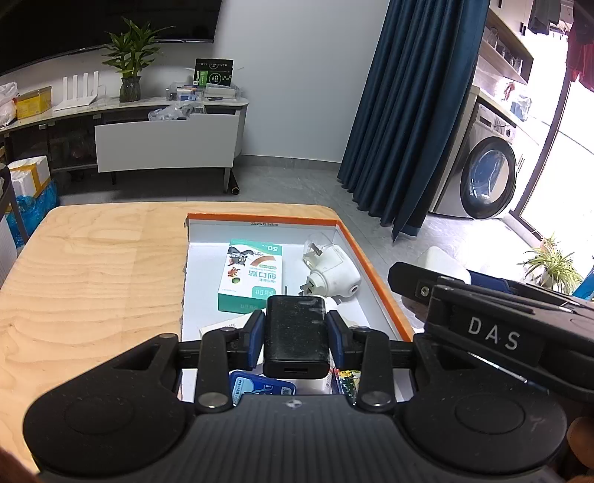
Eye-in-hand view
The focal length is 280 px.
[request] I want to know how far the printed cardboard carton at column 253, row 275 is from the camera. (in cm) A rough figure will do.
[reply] 31 centimeters.
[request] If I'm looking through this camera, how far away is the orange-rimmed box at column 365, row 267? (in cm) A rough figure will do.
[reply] 35 centimeters.
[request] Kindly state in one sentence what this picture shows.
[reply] The picture shows a black gripper holding a small dark object over an open box of assorted items on a wooden table in a furnished room.
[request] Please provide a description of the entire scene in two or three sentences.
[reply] A black gripper holds a dark rectangular object above an open, orange-rimmed box on a light wooden table. The box contains several small items, including a green and white package and a white plug adapter. Behind the table are a low cabinet with a potted plant, a dark blue curtain and a front-loading washing machine in a bright area.
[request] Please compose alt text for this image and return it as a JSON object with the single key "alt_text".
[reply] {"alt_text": "A black gripper grasping a dark rectangular object above an open box of small items on a wooden table, with a blue curtain and a washing machine in the background."}
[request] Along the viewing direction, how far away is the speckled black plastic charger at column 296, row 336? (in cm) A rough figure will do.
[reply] 13 centimeters.
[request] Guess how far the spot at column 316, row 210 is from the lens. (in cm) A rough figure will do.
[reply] 54 centimeters.
